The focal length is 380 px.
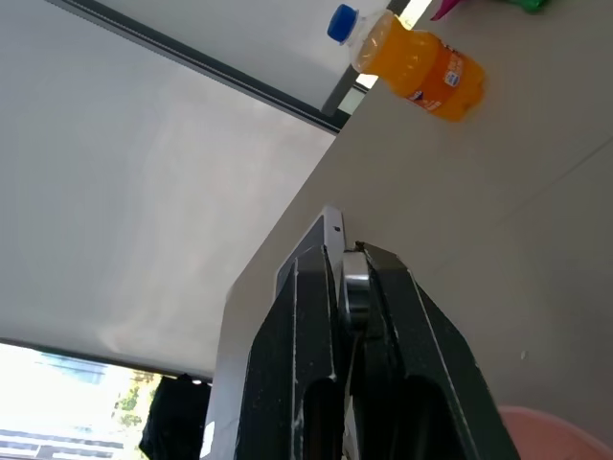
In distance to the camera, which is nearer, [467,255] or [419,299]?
[419,299]

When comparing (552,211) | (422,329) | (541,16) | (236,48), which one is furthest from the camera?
(236,48)

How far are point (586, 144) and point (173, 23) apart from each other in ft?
2.459

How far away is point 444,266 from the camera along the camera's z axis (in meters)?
0.339

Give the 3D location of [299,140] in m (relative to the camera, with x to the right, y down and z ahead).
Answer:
(-0.007, -0.216, 0.933)

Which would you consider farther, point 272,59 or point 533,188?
point 272,59

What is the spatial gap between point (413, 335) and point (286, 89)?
0.830m

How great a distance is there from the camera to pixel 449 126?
40.9cm

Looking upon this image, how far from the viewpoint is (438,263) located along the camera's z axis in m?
0.350

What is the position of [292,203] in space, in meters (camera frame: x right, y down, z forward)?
(-0.020, -0.052, 0.800)

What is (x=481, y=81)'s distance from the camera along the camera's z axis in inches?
14.81

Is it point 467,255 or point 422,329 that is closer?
point 422,329

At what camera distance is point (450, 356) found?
0.198ft

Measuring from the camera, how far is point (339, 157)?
663 millimetres

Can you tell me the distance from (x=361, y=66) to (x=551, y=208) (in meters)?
0.218

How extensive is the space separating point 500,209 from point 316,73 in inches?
23.40

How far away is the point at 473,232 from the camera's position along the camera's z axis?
1.056 feet

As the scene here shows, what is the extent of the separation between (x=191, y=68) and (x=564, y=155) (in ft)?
2.441

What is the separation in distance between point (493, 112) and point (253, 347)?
1.206 feet

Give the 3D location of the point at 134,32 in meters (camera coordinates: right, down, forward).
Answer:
(-0.335, -0.391, 0.748)

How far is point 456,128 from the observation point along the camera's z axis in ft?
1.303

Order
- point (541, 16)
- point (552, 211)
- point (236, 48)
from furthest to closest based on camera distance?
1. point (236, 48)
2. point (541, 16)
3. point (552, 211)

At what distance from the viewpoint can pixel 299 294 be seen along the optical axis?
0.232ft
